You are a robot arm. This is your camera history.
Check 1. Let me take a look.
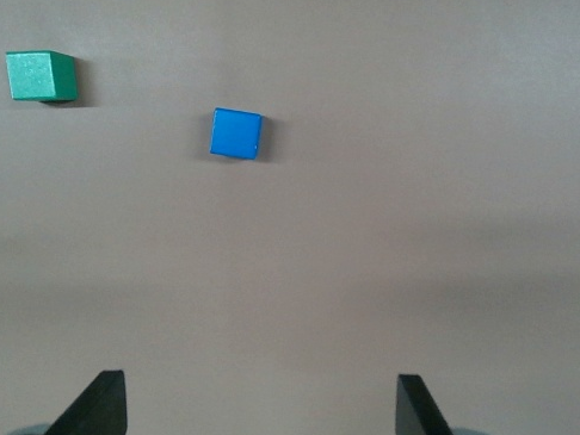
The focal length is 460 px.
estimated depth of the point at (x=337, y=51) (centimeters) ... 52.7
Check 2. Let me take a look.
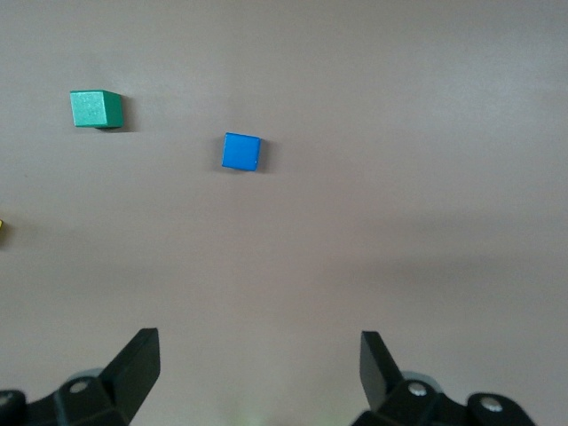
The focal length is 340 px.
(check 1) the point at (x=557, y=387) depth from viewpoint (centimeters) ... 60.1
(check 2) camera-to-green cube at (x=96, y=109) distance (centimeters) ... 48.9
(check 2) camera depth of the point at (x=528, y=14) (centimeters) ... 50.4
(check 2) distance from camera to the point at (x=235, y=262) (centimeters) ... 58.2
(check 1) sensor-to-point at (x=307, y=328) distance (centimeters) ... 59.3
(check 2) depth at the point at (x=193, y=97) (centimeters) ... 53.0
